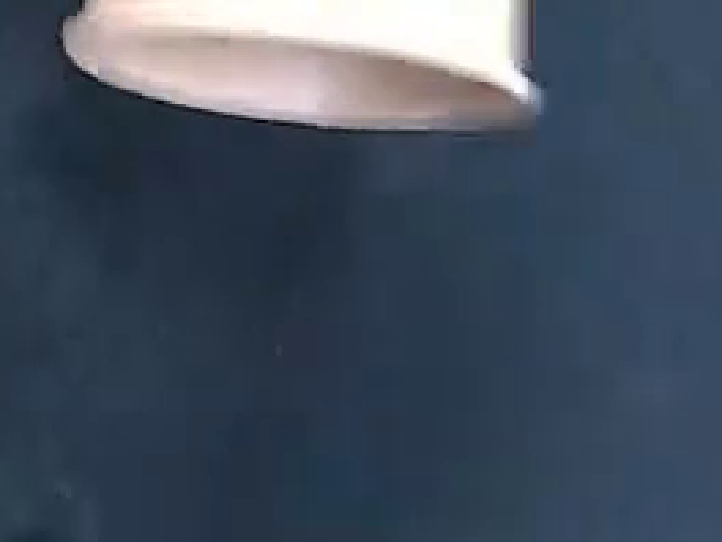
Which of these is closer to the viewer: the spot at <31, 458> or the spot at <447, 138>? the spot at <31, 458>
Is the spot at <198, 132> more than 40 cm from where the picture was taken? no
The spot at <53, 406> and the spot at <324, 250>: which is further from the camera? the spot at <324, 250>
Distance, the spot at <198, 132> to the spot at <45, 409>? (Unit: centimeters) 6.1 cm
